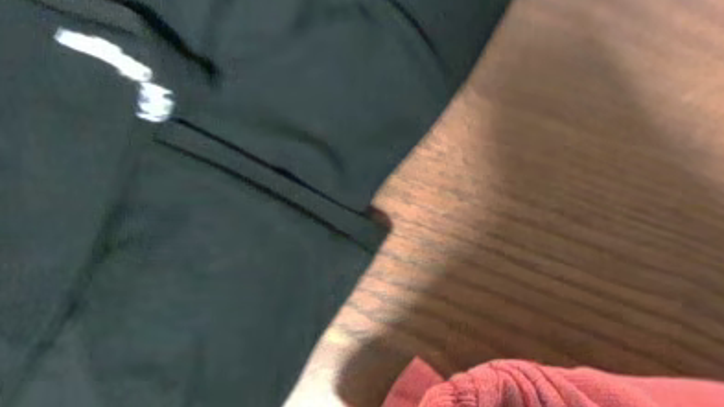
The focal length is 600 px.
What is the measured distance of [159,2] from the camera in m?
0.326

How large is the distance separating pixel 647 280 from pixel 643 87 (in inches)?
3.97

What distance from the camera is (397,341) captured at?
301 mm

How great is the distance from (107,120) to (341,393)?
0.178m

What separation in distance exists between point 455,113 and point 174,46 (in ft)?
0.480

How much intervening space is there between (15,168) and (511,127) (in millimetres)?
250

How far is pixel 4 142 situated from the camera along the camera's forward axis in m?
0.330

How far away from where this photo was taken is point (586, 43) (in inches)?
12.02

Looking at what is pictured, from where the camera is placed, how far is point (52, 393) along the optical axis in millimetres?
313

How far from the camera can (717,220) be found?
28.3cm

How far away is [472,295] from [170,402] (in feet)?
0.521

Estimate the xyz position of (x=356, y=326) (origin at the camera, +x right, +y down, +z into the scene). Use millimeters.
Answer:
(-2, 63, 305)

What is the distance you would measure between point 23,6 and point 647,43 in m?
0.319

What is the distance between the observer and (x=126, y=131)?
1.037 feet

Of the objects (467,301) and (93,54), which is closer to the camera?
(467,301)

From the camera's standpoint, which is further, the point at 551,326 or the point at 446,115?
the point at 446,115

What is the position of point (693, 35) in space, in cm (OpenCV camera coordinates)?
(17.4, -8.9, 29.7)

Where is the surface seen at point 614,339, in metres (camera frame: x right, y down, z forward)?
(0.127, 0.069, 0.284)

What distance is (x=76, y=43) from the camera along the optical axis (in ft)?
1.062

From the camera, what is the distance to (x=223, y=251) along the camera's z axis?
1.011 ft

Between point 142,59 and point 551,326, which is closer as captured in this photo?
point 551,326
